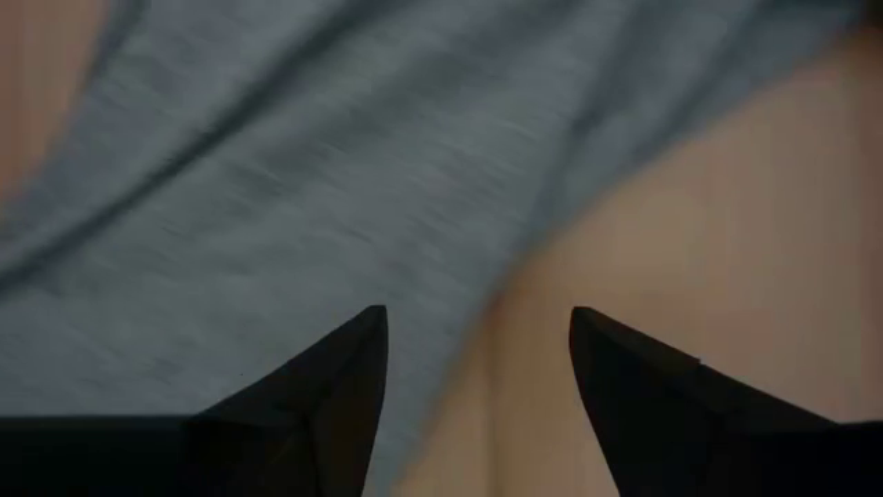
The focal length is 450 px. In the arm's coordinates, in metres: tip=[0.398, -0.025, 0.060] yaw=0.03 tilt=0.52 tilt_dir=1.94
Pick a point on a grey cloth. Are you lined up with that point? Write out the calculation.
Grey cloth: at (326, 152)
Going straight down, the gripper lands at: (502, 325)
Gap right in the image ≈ -0.069 m
Gap up in the image ≈ 0.069 m
Image right, in the arm's axes = (cos(yaw), sin(yaw)) = (cos(0.03), sin(0.03)) = (1.000, 0.030)
Image up, in the arm's axes = (-sin(yaw), cos(yaw)) = (-0.030, 1.000)
Move = gap right × image right + gap up × image up = -0.069 × (1.000, 0.030) + 0.069 × (-0.030, 1.000) = (-0.071, 0.067) m
New position = tip + move = (0.398, -0.025) + (-0.071, 0.067) = (0.327, 0.042) m
Length of the move = √((-0.071)² + 0.067²) = 0.098 m
Lined up (within 0.02 m)? 0.098 ≥ 0.02, so no
